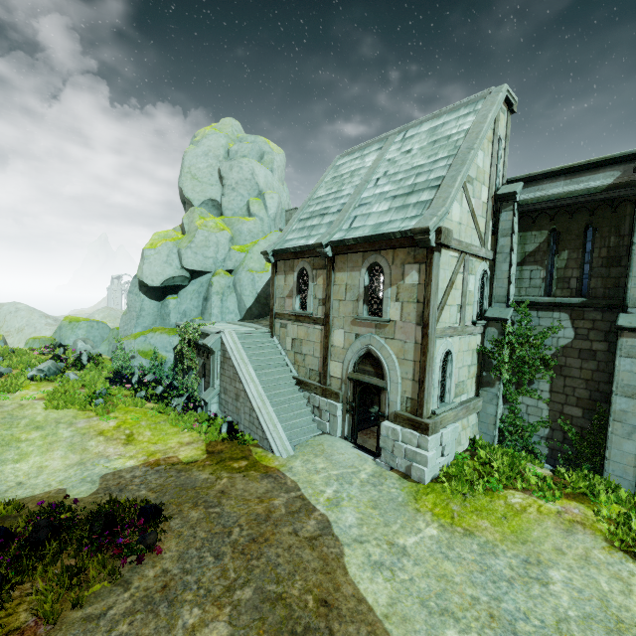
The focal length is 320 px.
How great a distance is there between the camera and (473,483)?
29.1 ft

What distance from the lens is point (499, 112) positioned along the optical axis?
1179cm

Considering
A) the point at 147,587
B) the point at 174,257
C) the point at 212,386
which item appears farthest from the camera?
the point at 174,257

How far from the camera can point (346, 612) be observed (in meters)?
5.59

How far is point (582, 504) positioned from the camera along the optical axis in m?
8.38

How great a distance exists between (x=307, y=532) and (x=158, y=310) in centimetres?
1789

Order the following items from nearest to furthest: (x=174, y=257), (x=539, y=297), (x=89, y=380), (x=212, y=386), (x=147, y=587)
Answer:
(x=147, y=587) < (x=539, y=297) < (x=212, y=386) < (x=89, y=380) < (x=174, y=257)

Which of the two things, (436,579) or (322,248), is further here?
(322,248)

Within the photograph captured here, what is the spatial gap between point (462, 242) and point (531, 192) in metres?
3.81

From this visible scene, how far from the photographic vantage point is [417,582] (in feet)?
20.5

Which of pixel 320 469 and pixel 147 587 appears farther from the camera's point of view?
pixel 320 469

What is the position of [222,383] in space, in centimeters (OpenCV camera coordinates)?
(-422, 286, 1398)

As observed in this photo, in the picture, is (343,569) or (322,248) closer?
(343,569)

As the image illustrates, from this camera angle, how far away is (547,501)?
8406 mm

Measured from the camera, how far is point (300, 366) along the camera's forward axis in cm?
1416

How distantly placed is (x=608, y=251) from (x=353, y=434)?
10307 mm

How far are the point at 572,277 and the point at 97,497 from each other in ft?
52.0

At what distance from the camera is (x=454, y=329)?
10602 millimetres

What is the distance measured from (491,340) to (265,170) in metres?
19.9

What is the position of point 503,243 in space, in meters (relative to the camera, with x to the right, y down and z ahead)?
(6.95, -2.78, 11.92)

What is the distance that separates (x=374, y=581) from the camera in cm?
622

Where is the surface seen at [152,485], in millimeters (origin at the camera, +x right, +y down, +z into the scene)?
(-4695, 4751, 9023)

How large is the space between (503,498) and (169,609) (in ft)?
27.1
